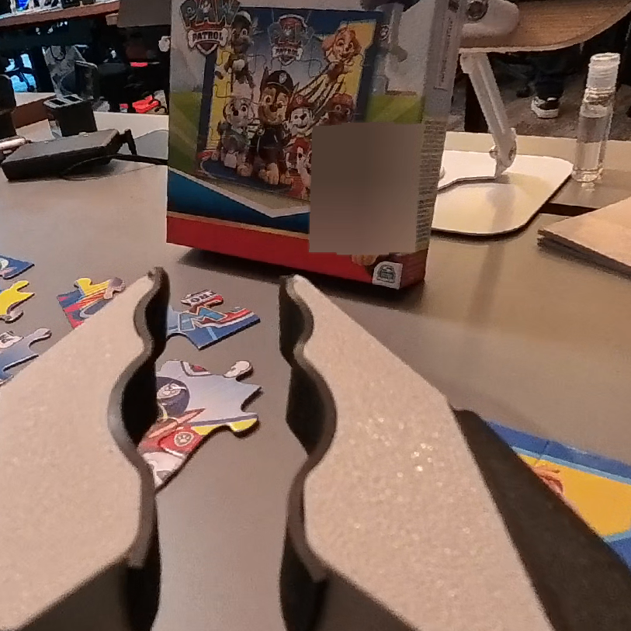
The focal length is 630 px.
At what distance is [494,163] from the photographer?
549 millimetres

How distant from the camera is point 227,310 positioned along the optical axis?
0.379 m

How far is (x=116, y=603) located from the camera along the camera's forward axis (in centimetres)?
6.6

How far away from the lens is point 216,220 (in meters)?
0.417

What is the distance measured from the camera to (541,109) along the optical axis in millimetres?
3225
